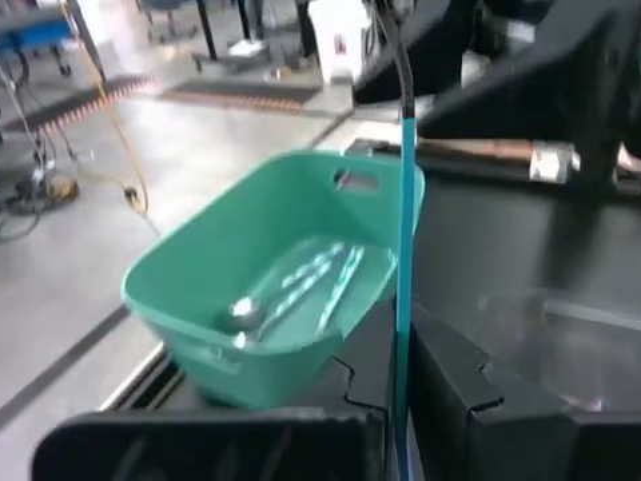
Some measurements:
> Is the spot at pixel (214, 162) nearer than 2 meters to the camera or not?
No
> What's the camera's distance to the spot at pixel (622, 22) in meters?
0.13
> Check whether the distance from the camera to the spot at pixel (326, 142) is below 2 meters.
No
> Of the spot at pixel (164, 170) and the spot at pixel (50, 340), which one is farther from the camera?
spot at pixel (164, 170)
